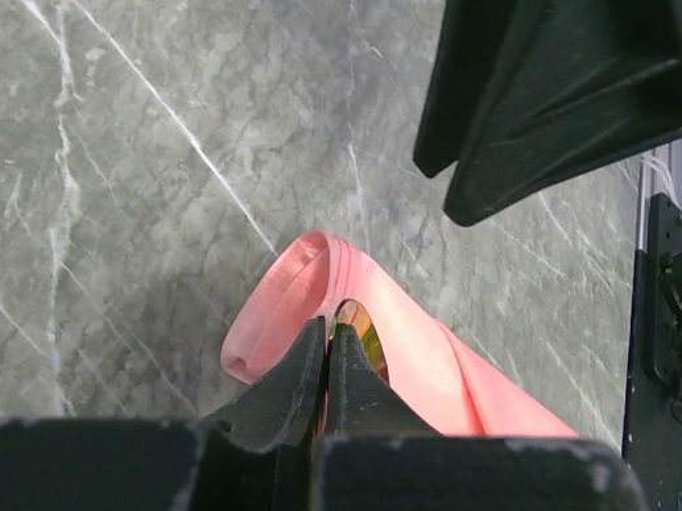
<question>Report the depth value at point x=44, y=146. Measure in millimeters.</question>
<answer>Approximately 210 mm.</answer>
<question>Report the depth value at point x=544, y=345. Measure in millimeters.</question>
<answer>Approximately 330 mm.</answer>
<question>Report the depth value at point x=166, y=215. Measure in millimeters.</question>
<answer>Approximately 226 mm.</answer>
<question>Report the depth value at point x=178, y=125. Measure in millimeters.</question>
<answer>Approximately 245 mm.</answer>
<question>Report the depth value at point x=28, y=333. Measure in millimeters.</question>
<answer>Approximately 184 mm.</answer>
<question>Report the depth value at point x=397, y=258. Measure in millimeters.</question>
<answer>Approximately 288 mm.</answer>
